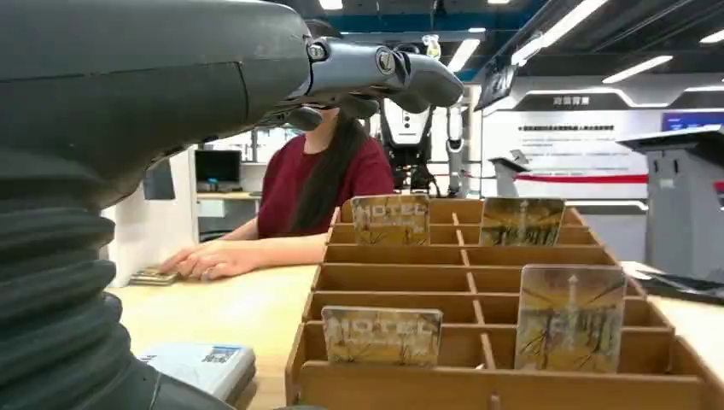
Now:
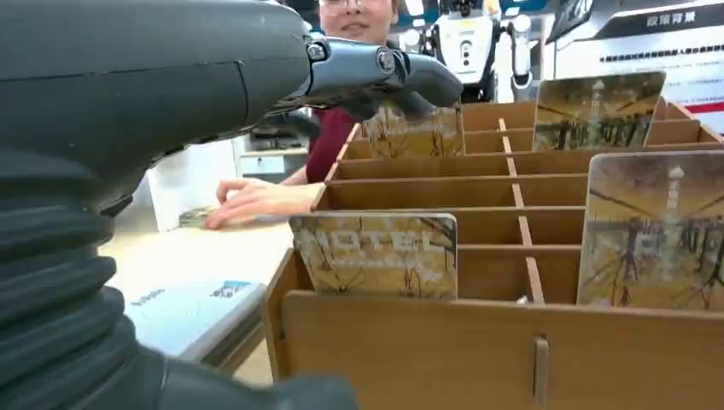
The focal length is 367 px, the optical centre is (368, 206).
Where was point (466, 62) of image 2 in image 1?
[407, 125]
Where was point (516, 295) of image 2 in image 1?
[476, 363]
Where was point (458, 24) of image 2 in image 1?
hidden
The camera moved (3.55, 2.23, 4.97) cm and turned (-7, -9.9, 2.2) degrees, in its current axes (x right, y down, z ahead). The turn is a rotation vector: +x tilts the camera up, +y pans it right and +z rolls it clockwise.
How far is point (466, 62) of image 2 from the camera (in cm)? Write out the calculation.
In image 1: (407, 125)
Lens distortion: small
Without the rotation = (407, 125) rotated by (7, 9.9, -2.2) degrees = (471, 70)
Parallax in y = 70 - 62 = 8 px, too small to triangulate
Estimated depth ≈ 178.5 cm
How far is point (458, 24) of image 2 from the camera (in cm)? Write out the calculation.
In image 1: hidden, so can't triangulate
Estimated depth ≈ 177.7 cm
